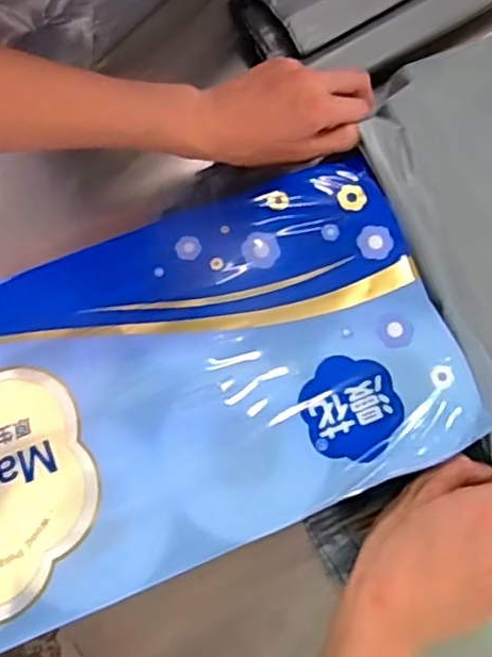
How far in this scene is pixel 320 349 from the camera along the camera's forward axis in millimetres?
438

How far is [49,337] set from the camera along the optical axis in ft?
1.412

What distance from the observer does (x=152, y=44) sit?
622mm

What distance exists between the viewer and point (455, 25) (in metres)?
0.555

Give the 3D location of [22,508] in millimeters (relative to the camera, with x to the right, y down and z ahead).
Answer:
(-136, 105, 419)

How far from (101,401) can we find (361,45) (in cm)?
36.8

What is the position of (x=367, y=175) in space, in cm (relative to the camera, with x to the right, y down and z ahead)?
(8.6, -11.0, 45.6)

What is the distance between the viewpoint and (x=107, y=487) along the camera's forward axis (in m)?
0.424

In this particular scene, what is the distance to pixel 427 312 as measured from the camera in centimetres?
44.5

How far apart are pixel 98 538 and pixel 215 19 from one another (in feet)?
1.767

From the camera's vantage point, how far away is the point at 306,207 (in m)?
0.445

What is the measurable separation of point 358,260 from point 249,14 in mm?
259

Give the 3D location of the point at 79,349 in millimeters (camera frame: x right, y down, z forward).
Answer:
(-109, 11, 431)

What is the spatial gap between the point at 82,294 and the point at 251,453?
149 mm

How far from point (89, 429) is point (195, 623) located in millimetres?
187

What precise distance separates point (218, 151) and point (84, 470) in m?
0.226

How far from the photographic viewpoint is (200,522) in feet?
1.394

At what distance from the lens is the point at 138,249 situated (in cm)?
44.0
